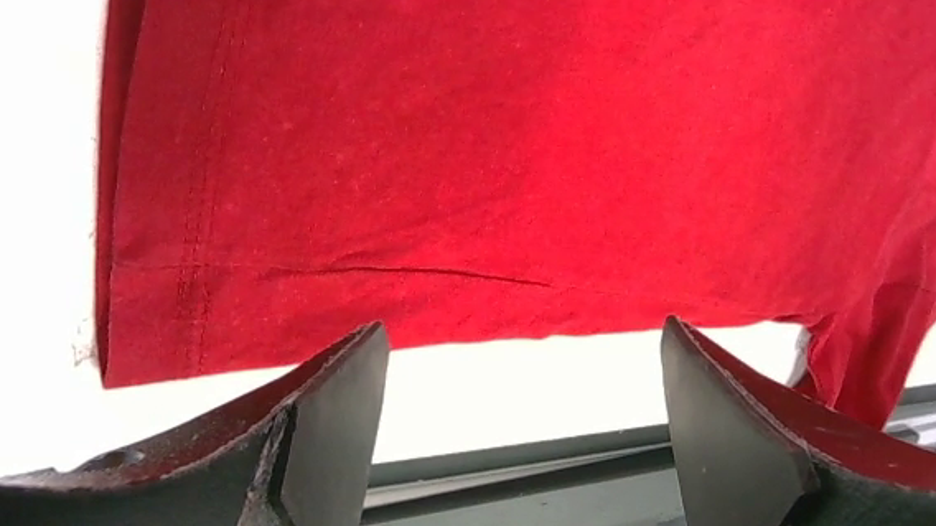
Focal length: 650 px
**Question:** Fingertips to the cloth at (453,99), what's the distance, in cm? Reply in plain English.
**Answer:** Approximately 9.8 cm.

